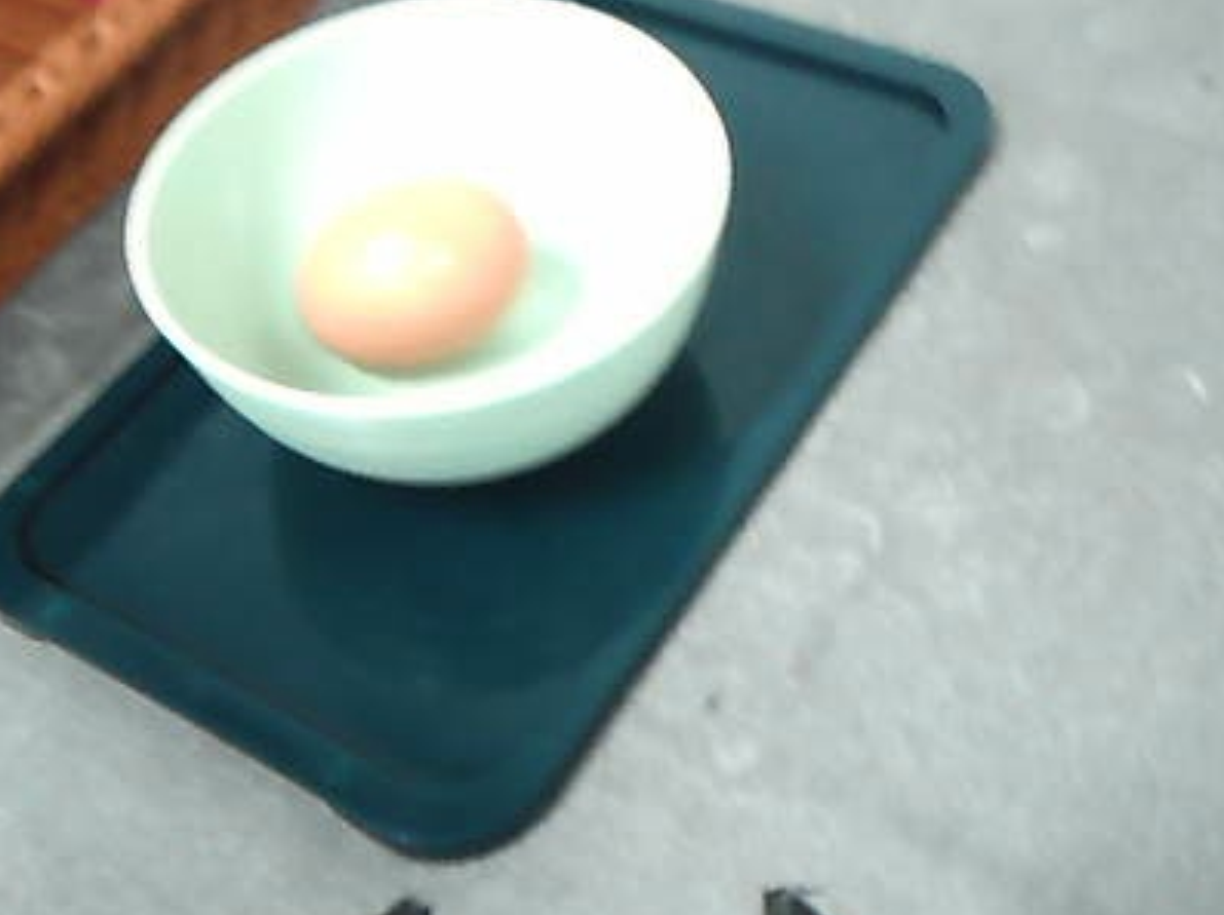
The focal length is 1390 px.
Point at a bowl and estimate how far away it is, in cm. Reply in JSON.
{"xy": [541, 100], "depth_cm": 35.1}
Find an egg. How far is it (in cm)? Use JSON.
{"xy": [411, 278], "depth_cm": 32.9}
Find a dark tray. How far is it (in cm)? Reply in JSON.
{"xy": [417, 648], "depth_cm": 31.7}
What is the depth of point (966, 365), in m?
0.351
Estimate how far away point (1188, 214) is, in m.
0.371
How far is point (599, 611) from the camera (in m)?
0.317
